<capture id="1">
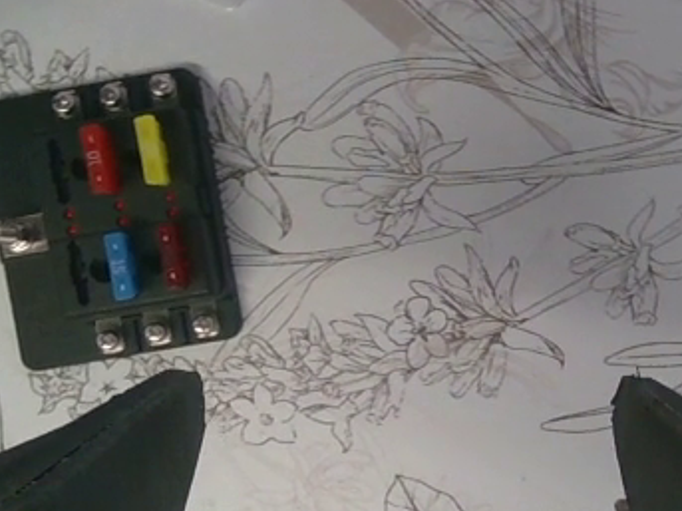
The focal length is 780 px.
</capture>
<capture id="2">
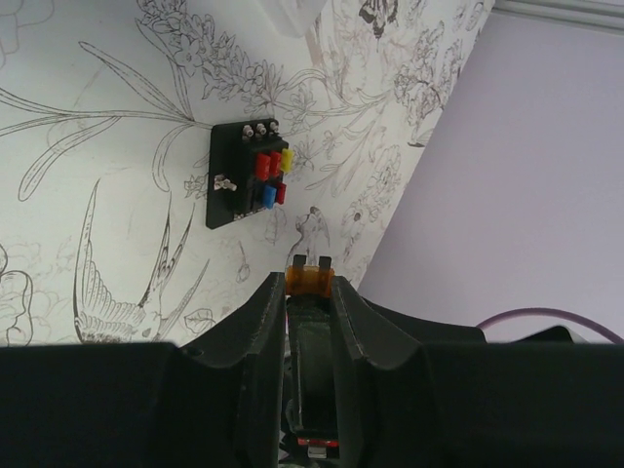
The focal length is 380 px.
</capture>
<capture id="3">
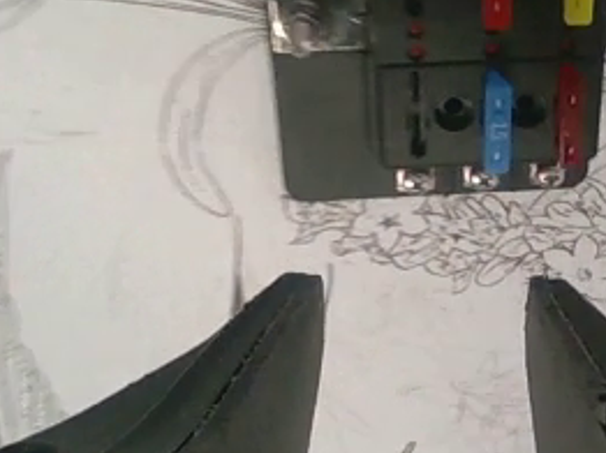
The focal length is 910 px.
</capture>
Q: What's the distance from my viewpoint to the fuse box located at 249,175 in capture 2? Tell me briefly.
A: About 29.4cm.
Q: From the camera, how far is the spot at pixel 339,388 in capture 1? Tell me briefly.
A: The spot at pixel 339,388 in capture 1 sits about 25.0cm away.
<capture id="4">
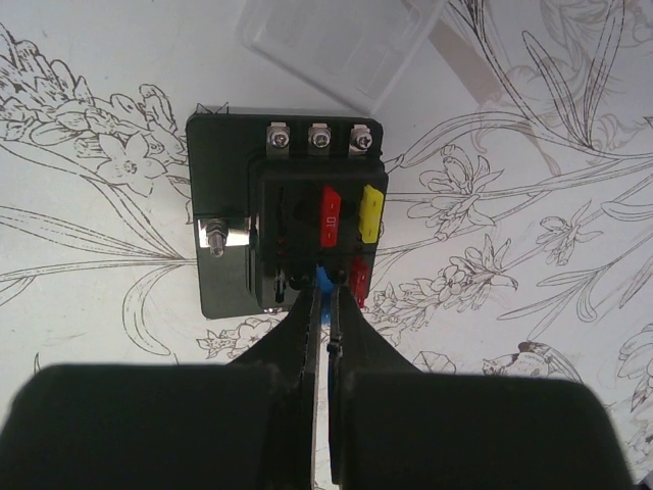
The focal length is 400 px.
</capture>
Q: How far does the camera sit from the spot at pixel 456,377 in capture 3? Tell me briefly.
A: 24.3cm.
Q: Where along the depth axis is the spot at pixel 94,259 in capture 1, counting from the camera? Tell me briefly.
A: I'd say 23.6cm.
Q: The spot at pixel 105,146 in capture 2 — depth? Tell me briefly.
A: 21.5cm, roughly.
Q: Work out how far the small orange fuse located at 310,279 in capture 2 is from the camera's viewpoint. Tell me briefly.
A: I'd estimate 14.8cm.
